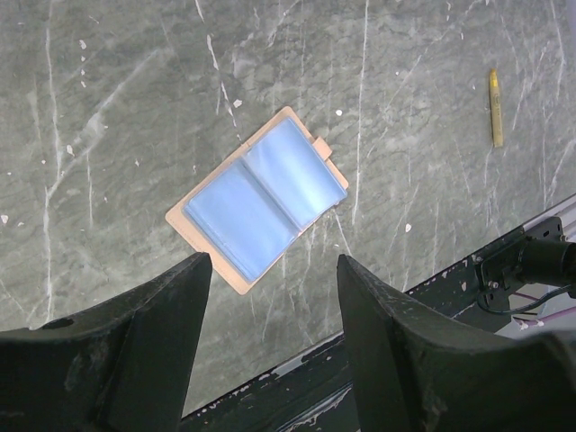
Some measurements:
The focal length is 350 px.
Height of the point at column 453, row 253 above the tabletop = 0 cm.
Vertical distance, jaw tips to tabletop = 18 cm.
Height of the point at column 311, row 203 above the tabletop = 2 cm.
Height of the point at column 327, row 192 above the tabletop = 3 cm.
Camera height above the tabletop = 32 cm.
